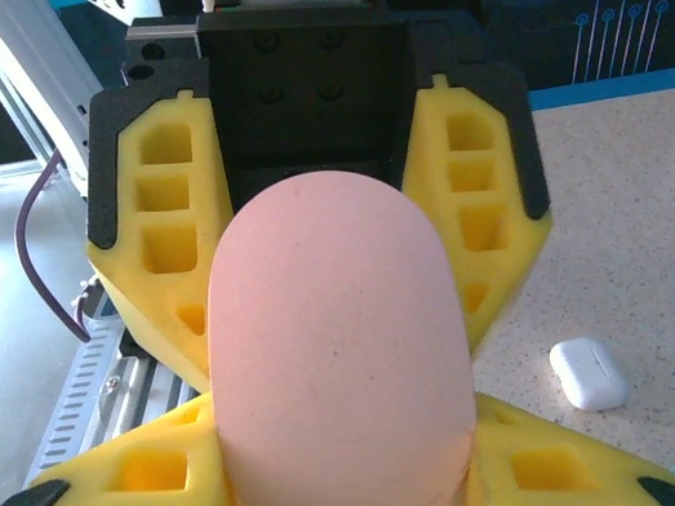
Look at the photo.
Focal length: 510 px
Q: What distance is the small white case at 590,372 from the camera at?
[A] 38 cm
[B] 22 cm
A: A
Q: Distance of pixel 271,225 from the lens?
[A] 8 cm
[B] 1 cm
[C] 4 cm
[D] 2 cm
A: A
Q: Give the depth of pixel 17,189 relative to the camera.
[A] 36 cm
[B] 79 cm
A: B
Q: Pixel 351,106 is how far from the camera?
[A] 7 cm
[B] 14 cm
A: B
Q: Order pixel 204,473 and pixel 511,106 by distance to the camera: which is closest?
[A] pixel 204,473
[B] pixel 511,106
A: A
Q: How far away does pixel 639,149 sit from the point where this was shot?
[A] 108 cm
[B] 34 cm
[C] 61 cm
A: C
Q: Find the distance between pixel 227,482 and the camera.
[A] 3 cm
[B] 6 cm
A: B
